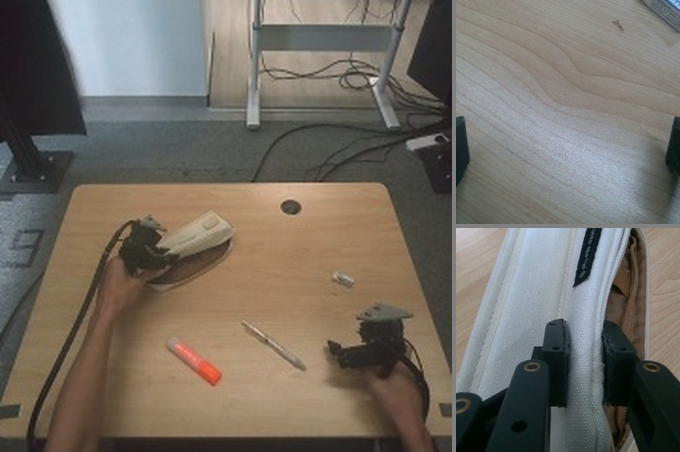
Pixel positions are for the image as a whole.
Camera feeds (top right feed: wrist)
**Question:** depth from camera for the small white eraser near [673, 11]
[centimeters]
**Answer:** Somewhere near 13.7 centimeters.

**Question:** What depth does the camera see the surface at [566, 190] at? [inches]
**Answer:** I'd estimate 3.6 inches.

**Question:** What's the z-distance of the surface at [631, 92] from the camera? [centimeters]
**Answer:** I'd say 11.8 centimeters.

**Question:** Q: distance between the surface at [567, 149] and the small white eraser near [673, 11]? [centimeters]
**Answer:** Roughly 11.4 centimeters in a straight line.

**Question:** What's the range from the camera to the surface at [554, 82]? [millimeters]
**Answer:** It's roughly 117 millimeters from the lens.

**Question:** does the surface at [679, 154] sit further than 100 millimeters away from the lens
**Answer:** no

